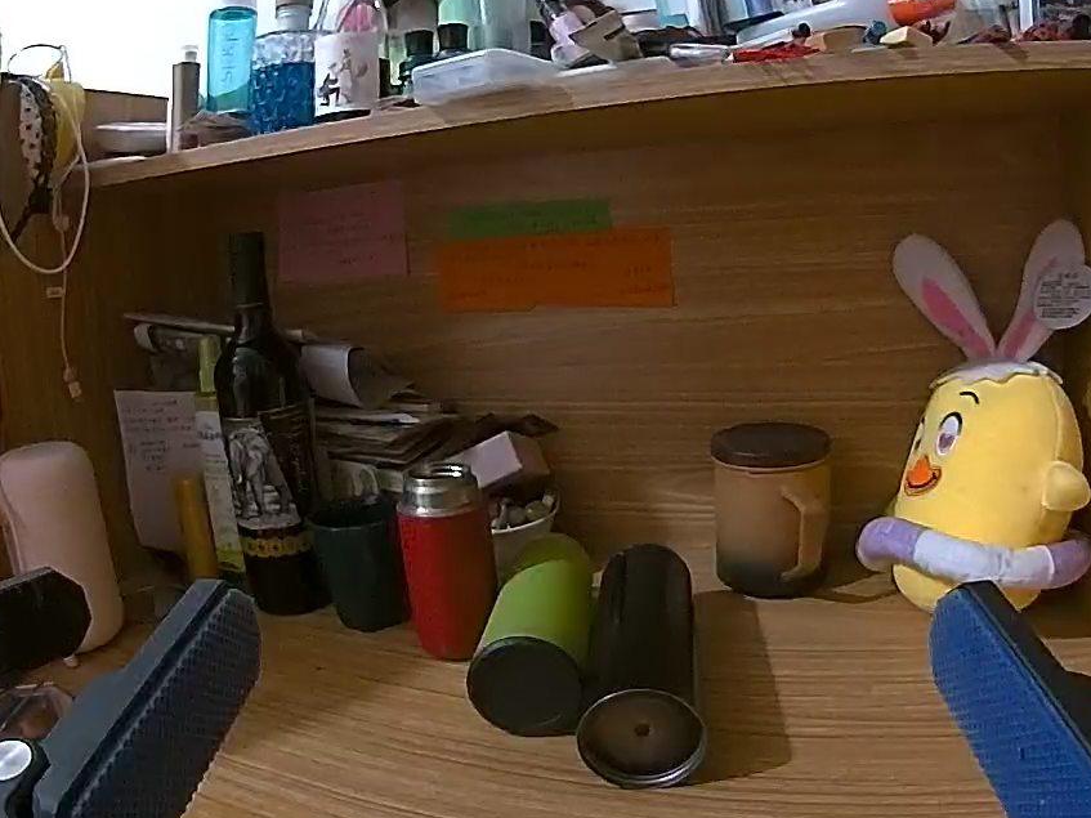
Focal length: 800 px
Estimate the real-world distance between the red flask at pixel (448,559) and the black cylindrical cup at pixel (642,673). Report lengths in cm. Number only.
16.6
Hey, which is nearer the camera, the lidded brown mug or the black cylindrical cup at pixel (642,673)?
black cylindrical cup
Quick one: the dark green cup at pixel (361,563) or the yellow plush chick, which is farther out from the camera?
dark green cup
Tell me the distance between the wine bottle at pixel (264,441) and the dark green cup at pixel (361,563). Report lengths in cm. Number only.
11.6
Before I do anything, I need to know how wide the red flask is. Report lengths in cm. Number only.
5.8
